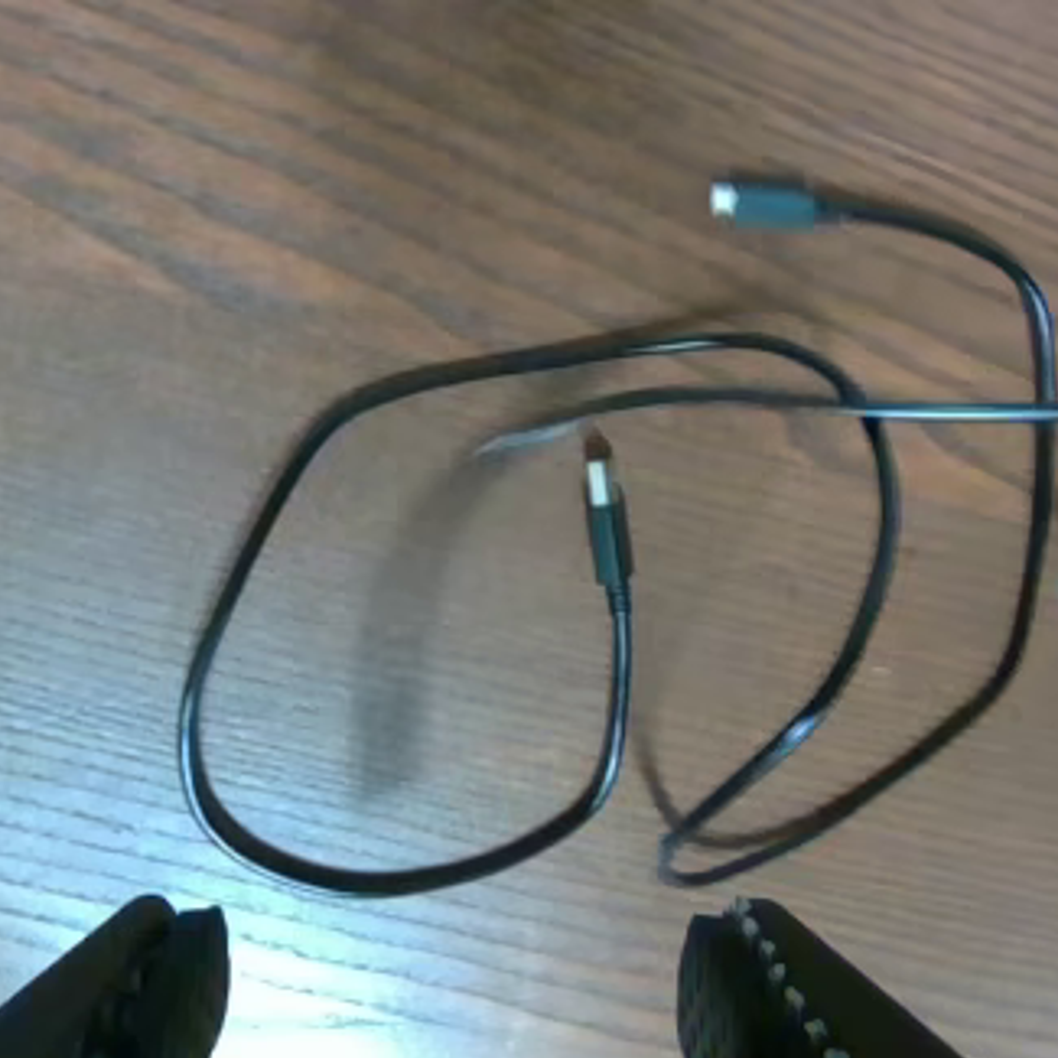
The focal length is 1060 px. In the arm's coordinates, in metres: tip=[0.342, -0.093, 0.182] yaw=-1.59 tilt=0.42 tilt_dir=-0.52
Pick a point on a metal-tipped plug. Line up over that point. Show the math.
Metal-tipped plug: pixel (603, 489)
Spot straight below the gripper: (302, 649)
Gap right in the picture ≈ 0.082 m
Gap up in the picture ≈ 0.043 m
Picture right, in the arm's axes = (cos(yaw), sin(yaw)) = (cos(-1.59), sin(-1.59)) = (-0.019, -1.000)
Picture up, in the arm's axes = (-sin(yaw), cos(yaw)) = (1.000, -0.019)
Move = gap right * picture right + gap up * picture up = 0.082 * (-0.019, -1.000) + 0.043 * (1.000, -0.019) = (0.041, -0.083) m
New position = tip + move = (0.342, -0.093) + (0.041, -0.083) = (0.383, -0.176) m
Length of the move = sqrt(0.041^2 + (-0.083)^2) = 0.093 m
Lined up before moving (within 0.02 m)? 0.093 >= 0.02, so no
